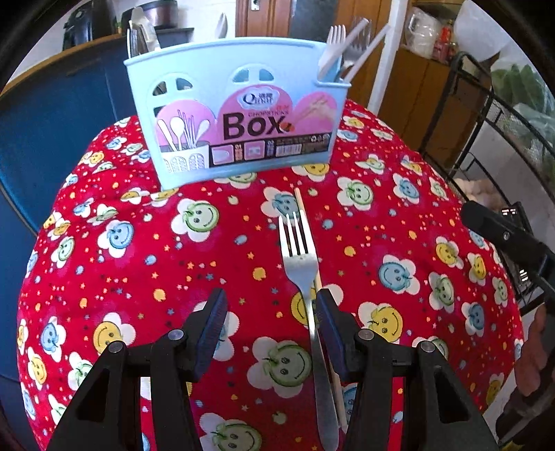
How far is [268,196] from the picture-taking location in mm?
184

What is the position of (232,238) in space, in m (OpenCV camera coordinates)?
(-0.033, 0.009, 0.158)

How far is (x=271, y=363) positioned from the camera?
0.11 metres

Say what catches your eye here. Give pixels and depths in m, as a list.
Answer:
- light blue utensil box (236,114): 0.151 m
- wooden chopstick (299,201): 0.187 m
- steel fork (301,267): 0.148 m

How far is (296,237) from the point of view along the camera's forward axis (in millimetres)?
164

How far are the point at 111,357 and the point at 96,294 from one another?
0.10 m

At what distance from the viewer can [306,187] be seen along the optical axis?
7.82 inches

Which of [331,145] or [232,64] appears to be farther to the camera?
[331,145]

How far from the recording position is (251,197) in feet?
0.59

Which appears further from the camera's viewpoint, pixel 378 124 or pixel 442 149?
pixel 442 149

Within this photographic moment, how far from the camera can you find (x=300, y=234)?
6.50 inches

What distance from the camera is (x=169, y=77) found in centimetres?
11.2

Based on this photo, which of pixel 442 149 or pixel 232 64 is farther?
pixel 442 149

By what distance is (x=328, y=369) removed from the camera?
0.10 metres

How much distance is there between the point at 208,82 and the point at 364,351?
0.18m

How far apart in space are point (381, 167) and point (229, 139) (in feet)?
0.55

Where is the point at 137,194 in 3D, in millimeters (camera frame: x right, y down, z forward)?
(-152, -37, 199)

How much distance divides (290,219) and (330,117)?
0.11 meters
